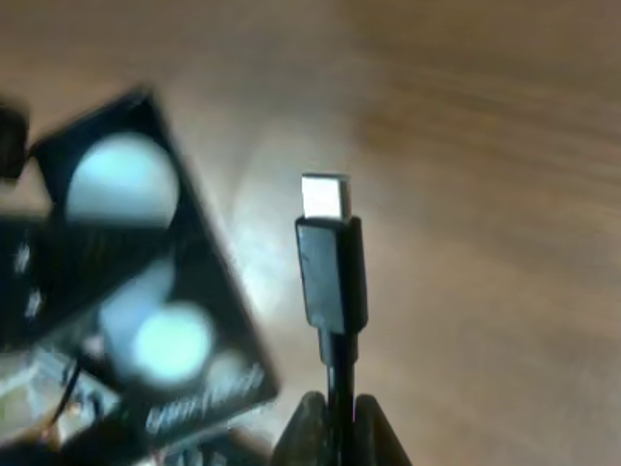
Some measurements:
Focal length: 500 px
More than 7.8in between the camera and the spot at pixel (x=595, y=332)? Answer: Yes.
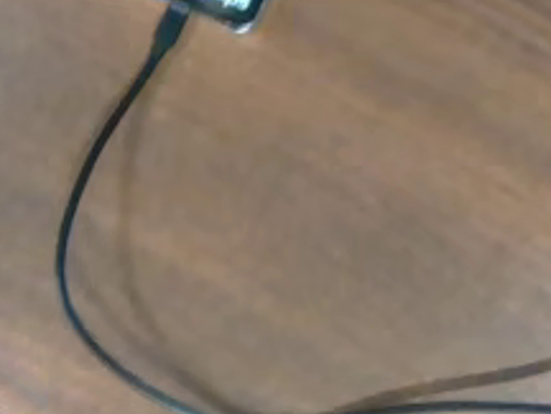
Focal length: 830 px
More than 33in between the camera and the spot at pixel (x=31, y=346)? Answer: No.
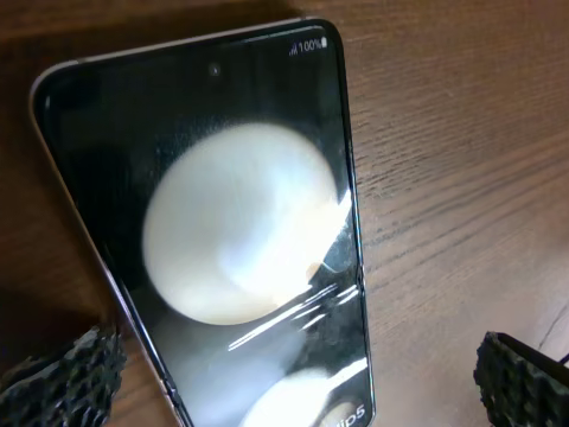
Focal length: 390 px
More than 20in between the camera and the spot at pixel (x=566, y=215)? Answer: No.
